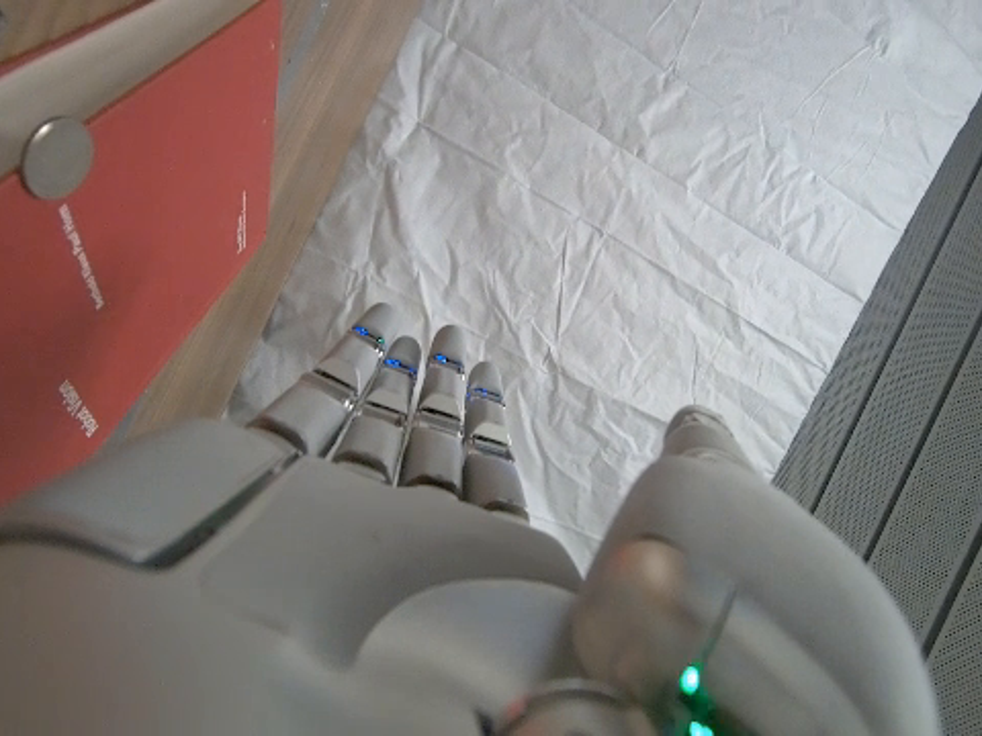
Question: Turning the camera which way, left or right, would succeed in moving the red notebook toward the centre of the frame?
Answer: left

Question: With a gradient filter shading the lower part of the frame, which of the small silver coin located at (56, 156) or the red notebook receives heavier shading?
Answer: the red notebook

